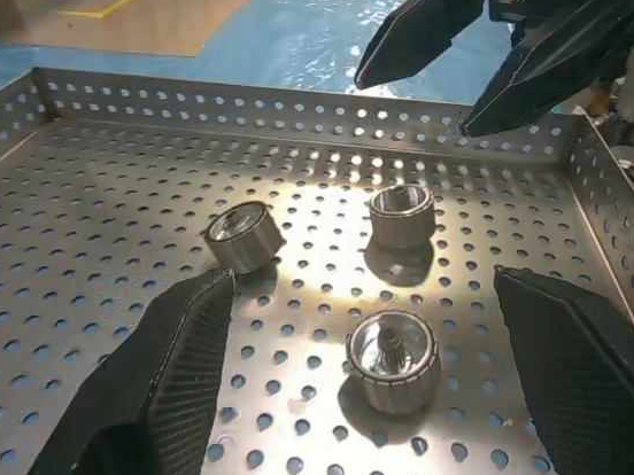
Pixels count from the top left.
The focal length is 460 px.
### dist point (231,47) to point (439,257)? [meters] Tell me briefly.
Approximately 0.421 meters.

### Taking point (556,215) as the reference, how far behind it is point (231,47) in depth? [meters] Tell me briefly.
Just about 0.268 meters.

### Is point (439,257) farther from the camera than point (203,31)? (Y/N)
N

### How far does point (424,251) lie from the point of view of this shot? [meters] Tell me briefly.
About 0.252 meters.

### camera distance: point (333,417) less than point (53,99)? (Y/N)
Y

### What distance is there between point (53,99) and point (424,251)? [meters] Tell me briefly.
Roughly 0.318 meters.

